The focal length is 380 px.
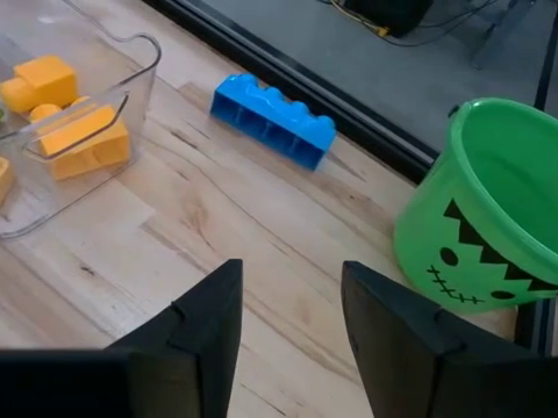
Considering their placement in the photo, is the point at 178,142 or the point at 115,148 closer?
the point at 115,148

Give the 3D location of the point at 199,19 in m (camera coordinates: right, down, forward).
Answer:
(-0.099, -0.236, 0.464)

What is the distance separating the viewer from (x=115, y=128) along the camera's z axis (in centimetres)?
27.3

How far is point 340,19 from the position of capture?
267.8 centimetres

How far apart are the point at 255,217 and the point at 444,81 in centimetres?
268.5

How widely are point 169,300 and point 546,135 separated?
1.142ft

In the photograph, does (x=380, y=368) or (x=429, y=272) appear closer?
(x=380, y=368)

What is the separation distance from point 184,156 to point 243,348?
0.607 feet

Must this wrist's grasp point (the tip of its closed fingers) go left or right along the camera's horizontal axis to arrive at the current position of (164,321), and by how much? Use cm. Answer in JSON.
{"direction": "left", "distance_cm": 2.5}

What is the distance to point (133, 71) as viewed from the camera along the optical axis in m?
0.401

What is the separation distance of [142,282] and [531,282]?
0.277m

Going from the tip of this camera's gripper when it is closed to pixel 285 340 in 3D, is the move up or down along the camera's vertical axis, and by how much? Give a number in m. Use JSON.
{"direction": "down", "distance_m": 0.081}

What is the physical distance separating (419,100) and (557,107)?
49.09 inches

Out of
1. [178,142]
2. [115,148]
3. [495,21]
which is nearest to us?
[115,148]

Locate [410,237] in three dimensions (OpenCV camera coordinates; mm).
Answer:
(115, 25, 337)

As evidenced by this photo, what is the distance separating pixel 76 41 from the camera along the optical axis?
1.310ft

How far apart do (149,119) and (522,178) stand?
36.4 cm

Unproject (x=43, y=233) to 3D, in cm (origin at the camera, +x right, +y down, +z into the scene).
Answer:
(-17.6, 1.9, 27.2)

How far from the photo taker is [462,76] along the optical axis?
2739 mm

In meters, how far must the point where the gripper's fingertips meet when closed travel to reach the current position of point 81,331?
0.203

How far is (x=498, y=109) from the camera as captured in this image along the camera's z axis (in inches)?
12.92

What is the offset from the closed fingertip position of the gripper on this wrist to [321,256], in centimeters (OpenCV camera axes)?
(3.3, 2.3, 23.3)

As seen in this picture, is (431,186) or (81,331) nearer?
(81,331)

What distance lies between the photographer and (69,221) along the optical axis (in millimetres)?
284

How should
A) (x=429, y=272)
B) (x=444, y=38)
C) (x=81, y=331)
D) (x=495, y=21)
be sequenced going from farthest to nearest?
(x=495, y=21), (x=444, y=38), (x=429, y=272), (x=81, y=331)

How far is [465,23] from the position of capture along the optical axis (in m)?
3.322

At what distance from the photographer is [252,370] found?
26.7 cm
